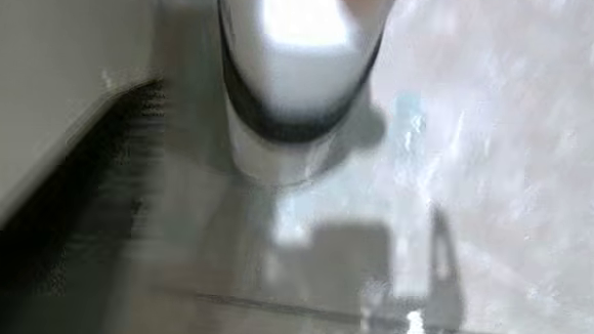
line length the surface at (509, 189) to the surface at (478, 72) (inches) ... 3.2
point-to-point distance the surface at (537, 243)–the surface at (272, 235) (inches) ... 6.7
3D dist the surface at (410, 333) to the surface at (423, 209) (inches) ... 3.0
